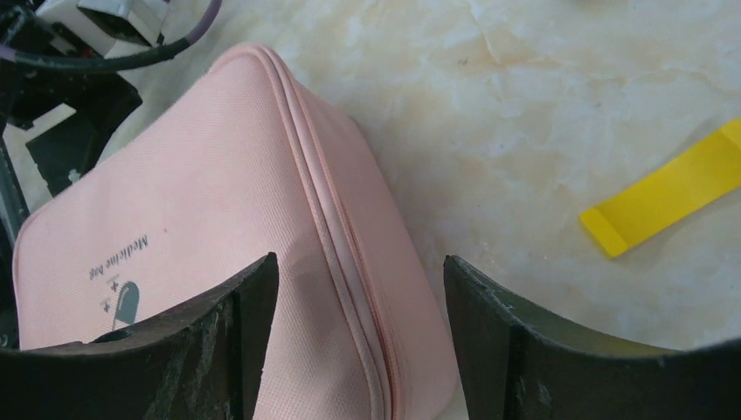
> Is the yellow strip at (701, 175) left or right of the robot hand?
Right.
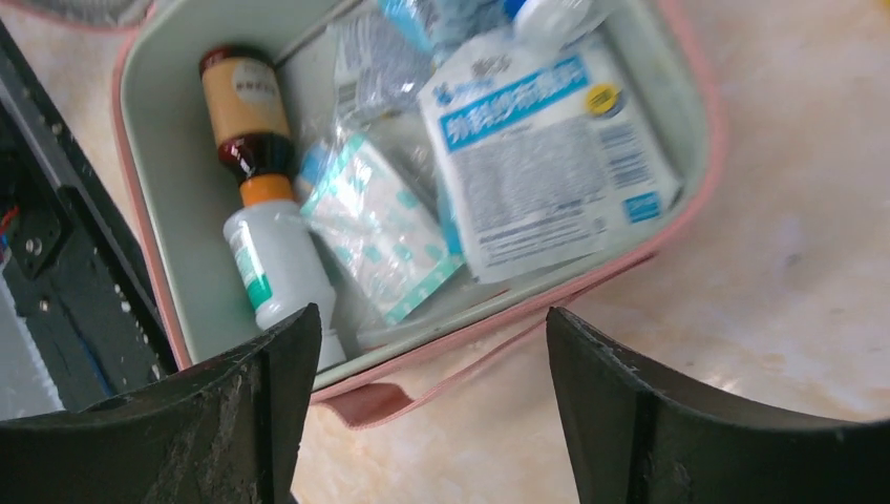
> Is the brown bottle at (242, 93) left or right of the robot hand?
Left.
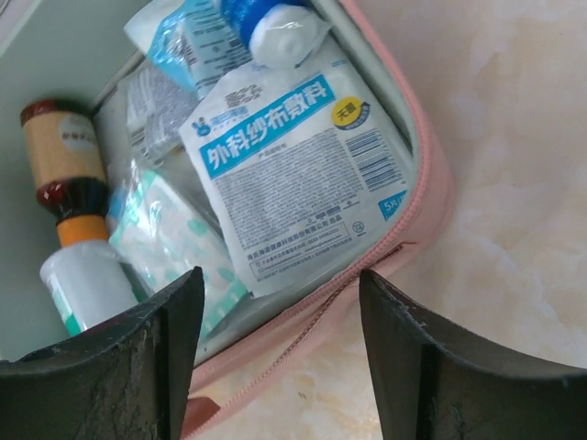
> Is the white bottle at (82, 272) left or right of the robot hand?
Left.
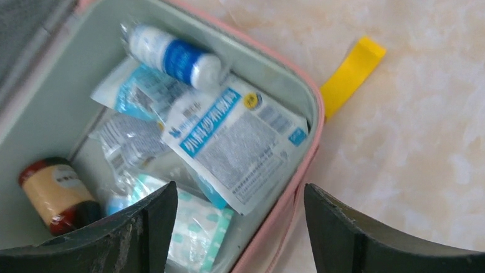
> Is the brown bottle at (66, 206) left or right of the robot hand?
Left.
